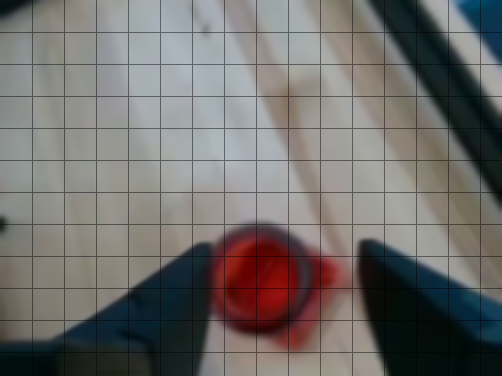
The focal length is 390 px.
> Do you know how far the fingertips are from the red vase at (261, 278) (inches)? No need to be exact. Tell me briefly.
Estimated at 1 in.
